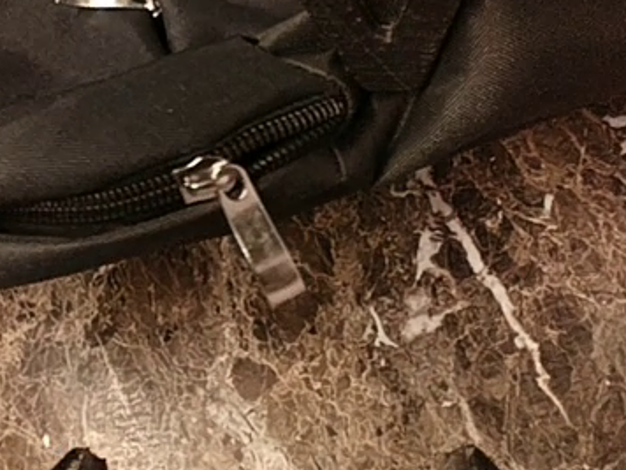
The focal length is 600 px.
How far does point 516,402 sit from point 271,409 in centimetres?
9.1

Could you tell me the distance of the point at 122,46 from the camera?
16.1 cm

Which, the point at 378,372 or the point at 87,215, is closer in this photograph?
the point at 87,215

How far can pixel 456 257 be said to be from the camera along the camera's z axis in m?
0.23

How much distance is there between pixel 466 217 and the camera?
237 mm

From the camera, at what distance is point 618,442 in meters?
0.20

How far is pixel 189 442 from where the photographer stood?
215 millimetres

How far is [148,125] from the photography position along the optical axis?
122 mm

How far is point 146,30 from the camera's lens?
16.3cm

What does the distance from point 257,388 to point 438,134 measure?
0.426 feet

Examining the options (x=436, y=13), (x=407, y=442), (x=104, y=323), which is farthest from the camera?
(x=104, y=323)

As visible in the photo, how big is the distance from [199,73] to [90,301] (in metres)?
0.14

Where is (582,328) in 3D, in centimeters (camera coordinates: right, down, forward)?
(10.5, 3.8, 21.8)

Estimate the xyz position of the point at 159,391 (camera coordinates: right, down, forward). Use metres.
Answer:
(-0.058, 0.061, 0.223)

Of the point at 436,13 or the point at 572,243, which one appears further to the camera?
the point at 572,243

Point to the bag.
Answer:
(43, 67)

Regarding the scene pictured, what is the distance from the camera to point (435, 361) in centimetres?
21.9
